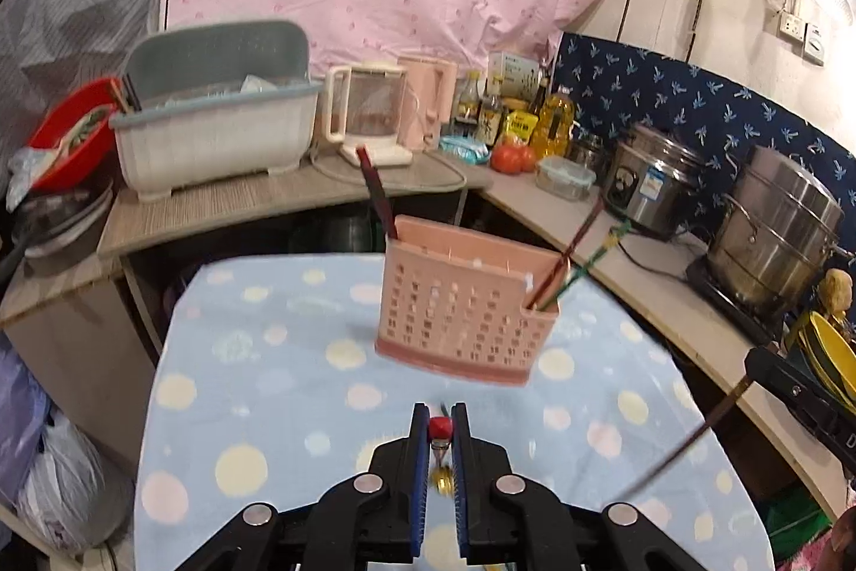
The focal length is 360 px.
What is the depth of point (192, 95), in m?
0.546
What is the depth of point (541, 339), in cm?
37.6
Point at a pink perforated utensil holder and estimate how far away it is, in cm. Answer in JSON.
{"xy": [456, 289], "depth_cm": 34.1}
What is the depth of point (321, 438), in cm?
31.6
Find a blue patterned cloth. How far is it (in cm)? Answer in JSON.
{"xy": [617, 83], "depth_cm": 92.7}
